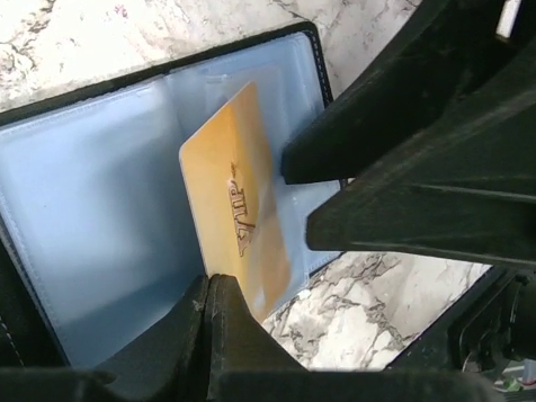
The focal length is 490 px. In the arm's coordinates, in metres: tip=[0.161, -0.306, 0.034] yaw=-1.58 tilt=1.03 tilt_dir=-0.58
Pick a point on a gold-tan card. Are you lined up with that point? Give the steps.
Gold-tan card: at (225, 153)
Where the gripper would land if it went straight down: (163, 275)
Offset right in the image ≈ 0.007 m
Offset up in the image ≈ 0.040 m
Image right, in the arm's axes = (cos(yaw), sin(yaw)) = (cos(-1.58), sin(-1.58)) = (-0.009, -1.000)
Image up, in the arm's axes = (-sin(yaw), cos(yaw)) = (1.000, -0.009)
Move = offset right · image right + offset up · image up = 0.007 · (-0.009, -1.000) + 0.040 · (1.000, -0.009) = (0.040, -0.007) m
Goal = tip + move = (0.161, -0.306) + (0.040, -0.007) = (0.201, -0.313) m
Length of the move = √(0.040² + (-0.007)²) = 0.041 m
Lined up (within 0.02 m)? 0.041 ≥ 0.02, so no
